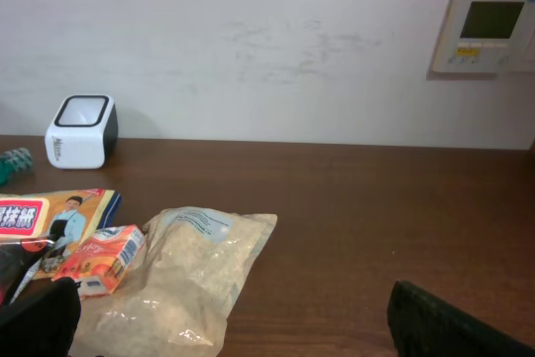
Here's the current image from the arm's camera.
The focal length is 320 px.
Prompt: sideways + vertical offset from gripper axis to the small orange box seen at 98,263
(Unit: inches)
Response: You'd move 4.6 inches left and 4.4 inches down.

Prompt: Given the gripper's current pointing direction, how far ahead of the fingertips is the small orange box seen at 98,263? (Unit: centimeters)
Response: About 14.8 centimeters along the axis.

